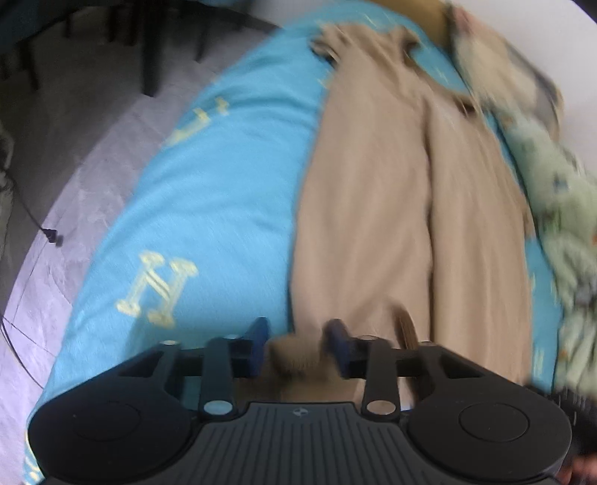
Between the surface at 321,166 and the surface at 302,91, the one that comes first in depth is the surface at 321,166.
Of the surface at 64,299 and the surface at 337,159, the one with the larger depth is the surface at 64,299.
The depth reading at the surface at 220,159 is 7.8 inches.
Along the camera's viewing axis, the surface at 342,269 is 7.0 inches out.
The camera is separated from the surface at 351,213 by 7.6 inches.
